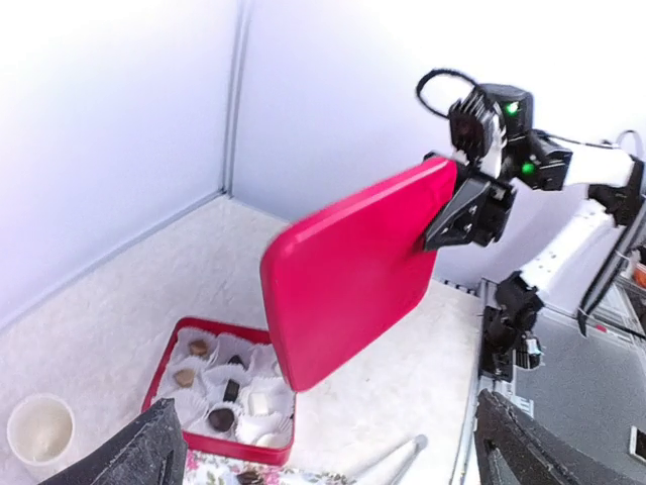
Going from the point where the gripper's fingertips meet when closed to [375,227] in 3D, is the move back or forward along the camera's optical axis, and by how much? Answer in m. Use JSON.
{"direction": "forward", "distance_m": 0.149}

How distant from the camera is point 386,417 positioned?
46.6cm

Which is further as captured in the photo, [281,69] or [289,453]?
[281,69]

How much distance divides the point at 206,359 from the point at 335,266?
33.4cm

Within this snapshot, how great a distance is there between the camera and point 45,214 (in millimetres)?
483

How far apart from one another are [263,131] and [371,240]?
0.721 m

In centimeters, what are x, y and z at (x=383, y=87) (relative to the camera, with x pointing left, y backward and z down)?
(-12.7, -71.2, -33.5)

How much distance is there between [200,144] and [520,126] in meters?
0.732

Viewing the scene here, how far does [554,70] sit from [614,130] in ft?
0.585

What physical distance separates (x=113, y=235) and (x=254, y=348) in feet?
1.337

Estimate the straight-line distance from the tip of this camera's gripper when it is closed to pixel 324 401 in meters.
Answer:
0.419

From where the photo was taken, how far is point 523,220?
719mm

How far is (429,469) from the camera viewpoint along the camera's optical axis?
1.315ft

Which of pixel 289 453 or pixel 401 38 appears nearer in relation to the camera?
pixel 289 453

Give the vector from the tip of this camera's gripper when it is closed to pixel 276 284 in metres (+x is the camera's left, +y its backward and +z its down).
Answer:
(0.030, -0.116, -0.026)

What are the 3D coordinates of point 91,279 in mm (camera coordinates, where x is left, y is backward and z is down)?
(434, -567, 68)

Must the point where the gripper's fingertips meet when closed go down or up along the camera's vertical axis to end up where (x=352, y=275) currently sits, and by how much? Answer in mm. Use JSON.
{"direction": "up", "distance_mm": 28}

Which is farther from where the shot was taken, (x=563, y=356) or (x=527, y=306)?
(x=563, y=356)

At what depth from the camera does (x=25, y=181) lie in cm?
42.4

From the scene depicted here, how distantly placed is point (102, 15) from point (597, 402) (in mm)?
1148

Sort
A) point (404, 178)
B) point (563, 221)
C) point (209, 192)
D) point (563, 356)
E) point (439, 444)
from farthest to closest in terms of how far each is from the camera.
1. point (209, 192)
2. point (563, 221)
3. point (563, 356)
4. point (439, 444)
5. point (404, 178)

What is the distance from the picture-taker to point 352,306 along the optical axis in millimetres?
279

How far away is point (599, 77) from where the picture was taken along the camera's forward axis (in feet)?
1.658

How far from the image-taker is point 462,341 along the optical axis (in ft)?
2.057

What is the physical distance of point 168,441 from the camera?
0.274 ft

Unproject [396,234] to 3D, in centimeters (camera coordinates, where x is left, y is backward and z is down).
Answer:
(-5.4, -26.5, -0.6)

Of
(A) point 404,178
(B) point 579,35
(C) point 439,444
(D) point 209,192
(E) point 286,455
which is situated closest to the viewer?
(A) point 404,178
